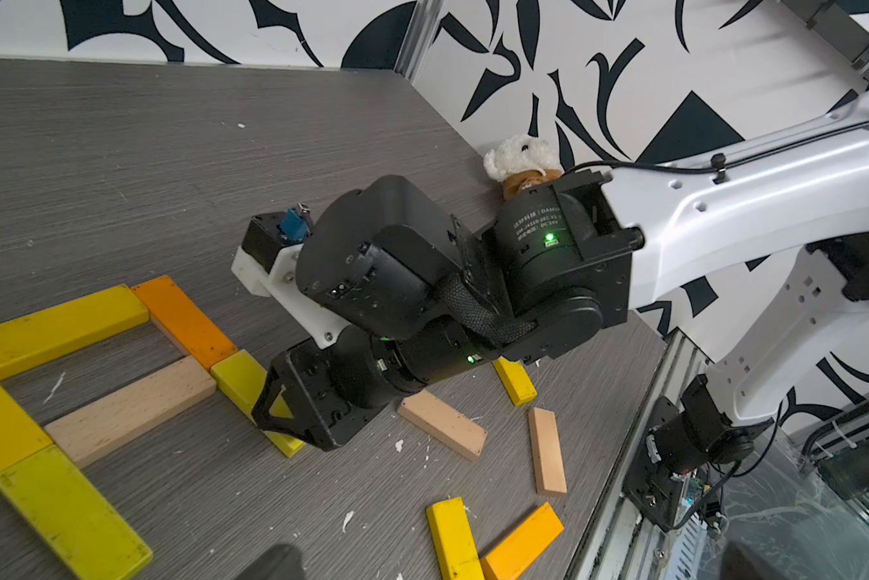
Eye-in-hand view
Prompt: Is the gripper currently to the right of the yellow-green block seen at 238,376, so that it must move left?
Response: Yes

Prompt: From the tips of the fingers, how far forward along the approach axis is the yellow-green block seen at 238,376? Use a full sentence.
Response: In the pointing direction, the distance still to close between the jaws and the yellow-green block seen at 238,376 is 224 mm.

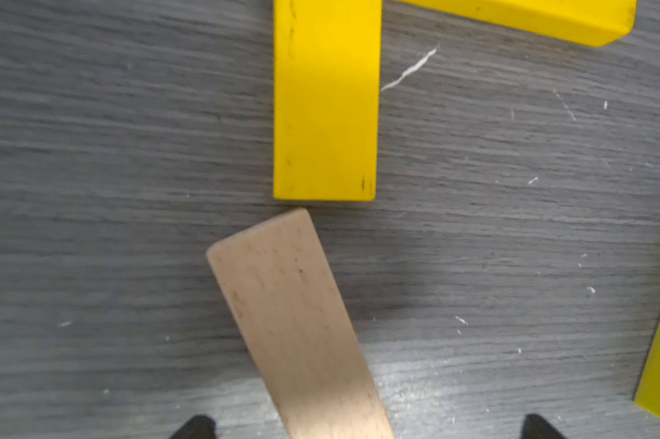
Prompt: Is the gripper currently to the right of the tan block seen at 302,355, so that it must move left?
Response: Yes

Prompt: From the tips of the fingers, how far forward along the approach axis is the tan block seen at 302,355? Use a full sentence.
Response: In the pointing direction, the distance still to close between the jaws and the tan block seen at 302,355 is 10 mm.

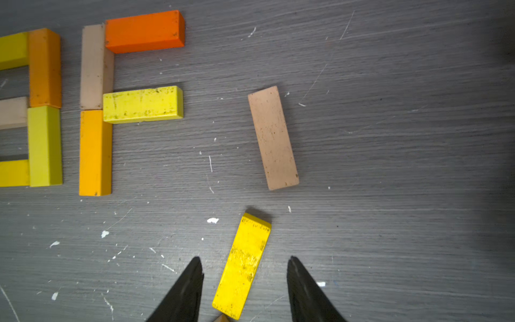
Prompt: Is the gripper currently to the right of the amber block seen at 95,153, so that it must move left?
Response: Yes

Prompt: From the tips of the fingers, how far forward along the approach axis is the amber block seen at 95,153? Use a full sentence.
Response: In the pointing direction, the distance still to close between the jaws and the amber block seen at 95,153 is 125 mm.

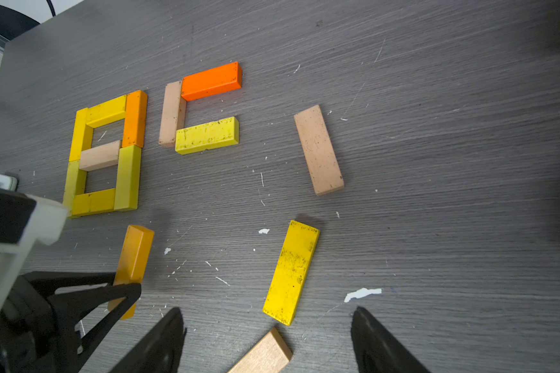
Prompt: Is the gripper currently to the right of the loose yellow plank seen at 291,270, so that it must move left?
Response: No

Prompt: From the tips of the fingers, how far forward along the approach axis is the loose yellow plank seen at 291,270? Use a full sentence.
Response: In the pointing direction, the distance still to close between the jaws and the loose yellow plank seen at 291,270 is 98 mm.

